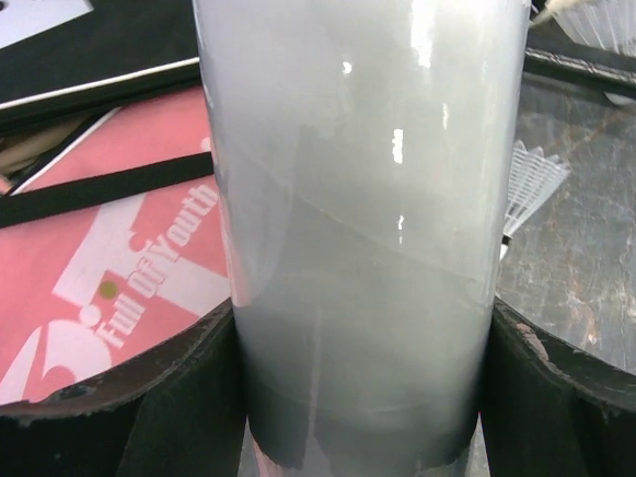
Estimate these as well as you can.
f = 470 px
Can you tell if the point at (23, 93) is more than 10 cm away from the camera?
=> Yes
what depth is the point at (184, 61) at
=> Approximately 30.9 cm
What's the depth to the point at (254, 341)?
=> Approximately 10.5 cm
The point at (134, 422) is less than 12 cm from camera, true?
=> Yes
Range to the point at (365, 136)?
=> Approximately 7.7 cm
